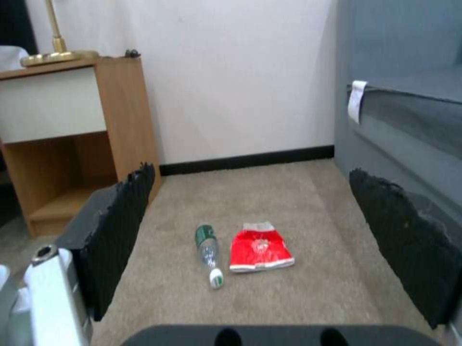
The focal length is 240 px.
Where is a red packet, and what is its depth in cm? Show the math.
Pixel: (259, 249)
Endpoints: (230, 249), (284, 244)
Size in pixels = √((284 − 230)² + (249 − 244)²) = 54 px
Real size ≈ 14.6 cm
Distance = focal length × real size / size in pixels = 240 × 14.6 / 54 = 64.9 cm
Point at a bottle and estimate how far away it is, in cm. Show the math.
Pixel: (206, 239)
Endpoints: (200, 258), (218, 253)
Size in pixels = √((218 − 200)² + (258 − 253)²) = 19 px
Real size ≈ 5.1 cm
Distance = focal length × real size / size in pixels = 240 × 5.1 / 19 = 64.4 cm
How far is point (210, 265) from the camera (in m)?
0.602
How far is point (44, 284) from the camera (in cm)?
5.8
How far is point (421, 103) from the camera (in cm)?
46.1
